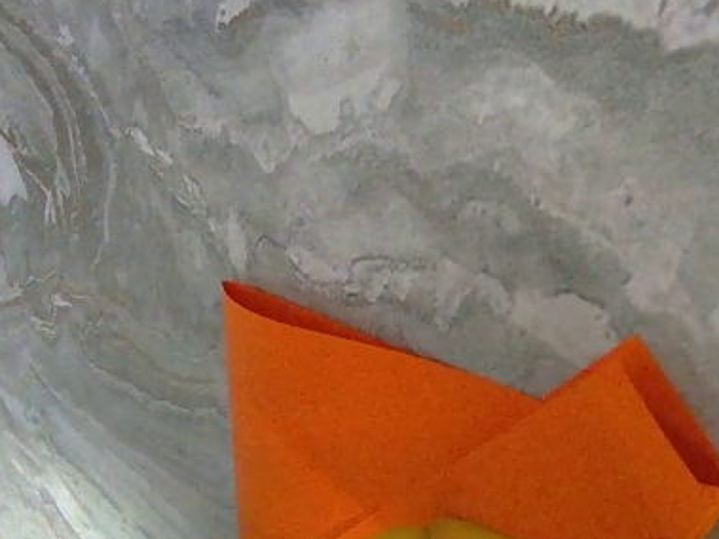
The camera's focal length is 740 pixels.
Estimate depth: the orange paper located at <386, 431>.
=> 9.7 centimeters
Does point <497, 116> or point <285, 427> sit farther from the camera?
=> Point <285, 427>
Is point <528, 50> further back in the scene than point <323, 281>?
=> No
